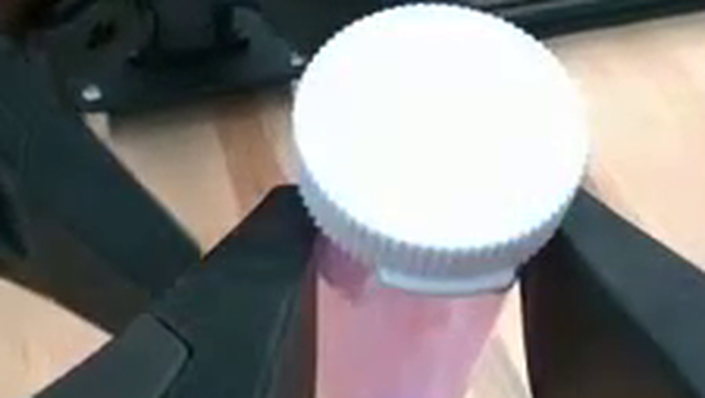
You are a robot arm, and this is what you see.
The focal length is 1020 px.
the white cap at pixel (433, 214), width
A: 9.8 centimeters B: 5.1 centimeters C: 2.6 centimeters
C: 2.6 centimeters
